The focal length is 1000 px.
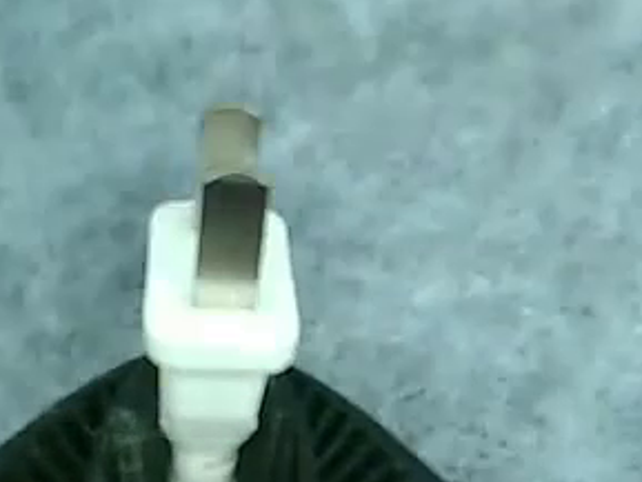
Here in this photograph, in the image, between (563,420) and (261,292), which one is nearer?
(261,292)

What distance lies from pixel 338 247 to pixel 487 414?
33mm

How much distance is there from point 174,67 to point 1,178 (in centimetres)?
2.5

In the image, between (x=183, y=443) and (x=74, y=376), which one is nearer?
(x=183, y=443)

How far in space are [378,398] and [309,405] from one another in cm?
2.3

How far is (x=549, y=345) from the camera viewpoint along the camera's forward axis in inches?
5.21

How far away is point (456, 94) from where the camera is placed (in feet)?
0.382

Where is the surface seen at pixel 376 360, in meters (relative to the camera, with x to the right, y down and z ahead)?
(0.007, 0.016, 0.132)

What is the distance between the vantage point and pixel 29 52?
0.364 feet

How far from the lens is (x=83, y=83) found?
0.113m

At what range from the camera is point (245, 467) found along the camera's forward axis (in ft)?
0.366

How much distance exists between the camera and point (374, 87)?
0.115m

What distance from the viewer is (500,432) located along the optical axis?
138 mm

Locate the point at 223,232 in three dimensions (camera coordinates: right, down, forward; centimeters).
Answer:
(-0.9, -0.1, 9.0)

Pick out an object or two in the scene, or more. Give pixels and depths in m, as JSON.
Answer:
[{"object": "white two-prong plug", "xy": [223, 280], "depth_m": 0.093}]

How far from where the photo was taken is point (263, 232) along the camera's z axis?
0.090m
